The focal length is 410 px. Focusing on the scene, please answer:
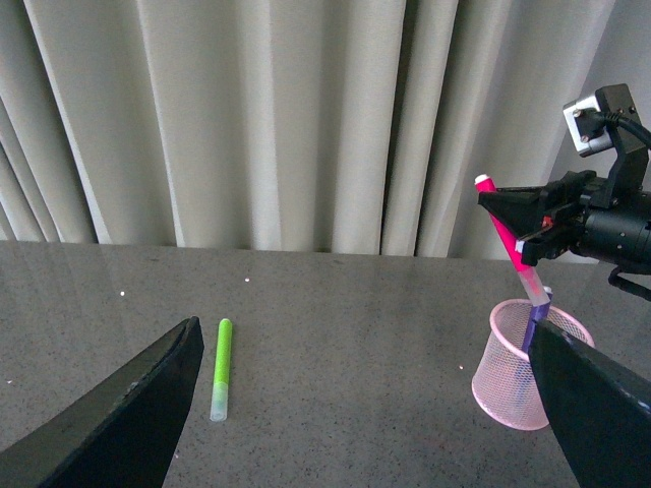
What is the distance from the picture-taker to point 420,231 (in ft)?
2.187

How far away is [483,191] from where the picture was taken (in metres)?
0.333

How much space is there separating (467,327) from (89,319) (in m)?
0.483

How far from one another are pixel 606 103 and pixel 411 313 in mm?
339

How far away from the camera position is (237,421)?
0.392 metres

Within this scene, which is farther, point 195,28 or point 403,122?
point 403,122

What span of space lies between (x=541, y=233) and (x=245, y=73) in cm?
42.0

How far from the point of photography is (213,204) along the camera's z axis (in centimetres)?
63.9

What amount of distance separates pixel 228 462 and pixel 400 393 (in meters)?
0.184

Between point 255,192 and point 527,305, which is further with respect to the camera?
point 255,192

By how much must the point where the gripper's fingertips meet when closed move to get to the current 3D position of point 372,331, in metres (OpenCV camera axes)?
(0.051, 0.082, 0.411)

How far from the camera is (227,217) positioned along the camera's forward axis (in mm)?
663

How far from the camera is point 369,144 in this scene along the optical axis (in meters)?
0.564

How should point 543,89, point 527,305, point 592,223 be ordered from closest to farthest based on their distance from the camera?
1. point 592,223
2. point 527,305
3. point 543,89

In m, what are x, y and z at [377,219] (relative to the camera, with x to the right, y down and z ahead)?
(0.083, -0.049, 0.644)

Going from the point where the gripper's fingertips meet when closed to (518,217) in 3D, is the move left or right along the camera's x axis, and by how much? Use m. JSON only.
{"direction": "right", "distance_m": 0.143}

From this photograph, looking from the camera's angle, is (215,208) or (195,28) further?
(215,208)

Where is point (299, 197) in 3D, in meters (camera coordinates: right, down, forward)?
(-0.039, -0.080, 0.622)

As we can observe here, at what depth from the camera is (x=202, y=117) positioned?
560 millimetres

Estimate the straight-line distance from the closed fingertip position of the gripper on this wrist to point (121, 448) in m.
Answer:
0.056

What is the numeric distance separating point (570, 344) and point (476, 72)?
505 millimetres

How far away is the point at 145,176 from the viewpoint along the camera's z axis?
24.73 inches

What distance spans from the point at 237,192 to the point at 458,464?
480 millimetres

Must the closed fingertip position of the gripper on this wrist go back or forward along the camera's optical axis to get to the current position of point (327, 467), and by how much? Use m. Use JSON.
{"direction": "forward", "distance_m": 0.256}

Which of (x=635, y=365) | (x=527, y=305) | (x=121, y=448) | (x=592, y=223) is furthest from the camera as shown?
(x=635, y=365)

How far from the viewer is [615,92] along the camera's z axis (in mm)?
280

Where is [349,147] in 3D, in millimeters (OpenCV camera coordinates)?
(34, -146, 579)
